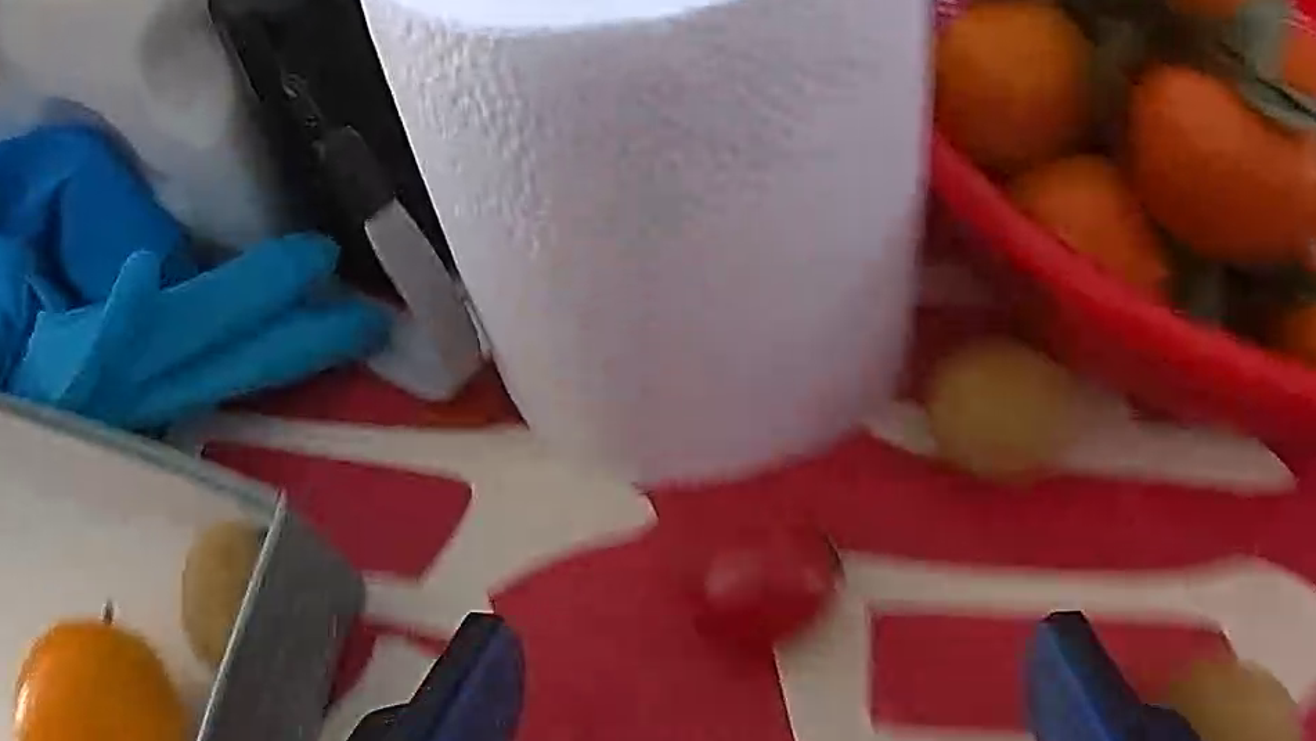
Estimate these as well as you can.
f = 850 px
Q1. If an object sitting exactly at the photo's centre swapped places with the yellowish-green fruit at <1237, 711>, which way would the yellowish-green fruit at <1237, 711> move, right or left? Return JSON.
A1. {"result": "left"}

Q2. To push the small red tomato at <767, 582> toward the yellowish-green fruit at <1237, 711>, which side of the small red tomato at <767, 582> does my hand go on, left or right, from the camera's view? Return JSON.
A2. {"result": "left"}

